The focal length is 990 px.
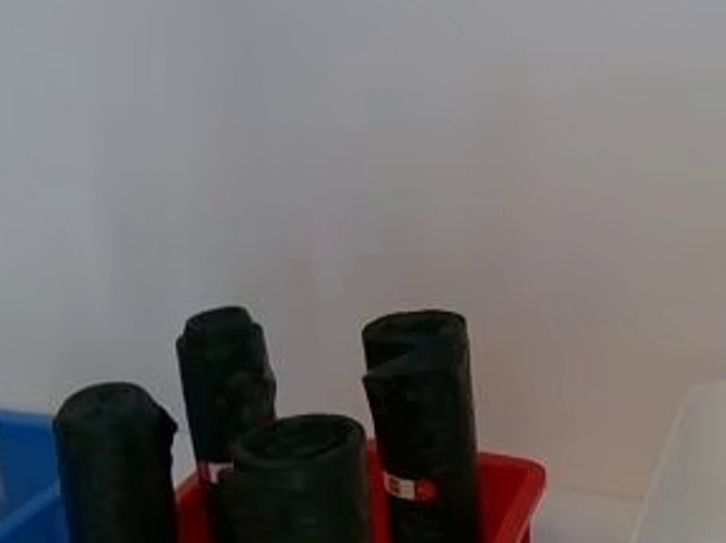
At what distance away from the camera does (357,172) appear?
0.60 meters

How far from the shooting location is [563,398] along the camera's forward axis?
0.59m

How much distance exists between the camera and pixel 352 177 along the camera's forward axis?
0.61 m

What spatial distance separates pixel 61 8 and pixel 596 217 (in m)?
0.35

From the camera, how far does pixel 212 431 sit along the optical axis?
47.1cm

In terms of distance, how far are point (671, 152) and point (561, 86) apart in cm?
7.0

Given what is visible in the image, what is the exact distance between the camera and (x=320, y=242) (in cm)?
62.9

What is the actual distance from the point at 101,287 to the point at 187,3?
8.18 inches

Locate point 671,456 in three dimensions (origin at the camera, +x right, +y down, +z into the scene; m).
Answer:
(0.135, 0.081, 0.417)

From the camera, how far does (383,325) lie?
45.0 centimetres

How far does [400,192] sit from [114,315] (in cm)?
23.9

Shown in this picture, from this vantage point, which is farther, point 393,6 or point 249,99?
point 249,99

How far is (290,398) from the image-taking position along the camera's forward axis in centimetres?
67.8

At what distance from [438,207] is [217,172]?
0.482 feet

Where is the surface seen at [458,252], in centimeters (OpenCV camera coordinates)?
(5.8, -1.1, 59.2)

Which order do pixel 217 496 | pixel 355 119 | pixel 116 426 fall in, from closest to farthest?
1. pixel 116 426
2. pixel 217 496
3. pixel 355 119

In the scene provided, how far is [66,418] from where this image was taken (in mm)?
378

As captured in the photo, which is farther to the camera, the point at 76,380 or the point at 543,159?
the point at 76,380

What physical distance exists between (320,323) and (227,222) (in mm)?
86

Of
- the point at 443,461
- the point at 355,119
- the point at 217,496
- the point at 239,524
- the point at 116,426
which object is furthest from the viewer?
the point at 355,119

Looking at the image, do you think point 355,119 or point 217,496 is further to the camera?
point 355,119

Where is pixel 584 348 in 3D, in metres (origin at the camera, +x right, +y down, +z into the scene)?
(0.132, 0.046, 0.577)

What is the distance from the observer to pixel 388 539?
0.48 meters
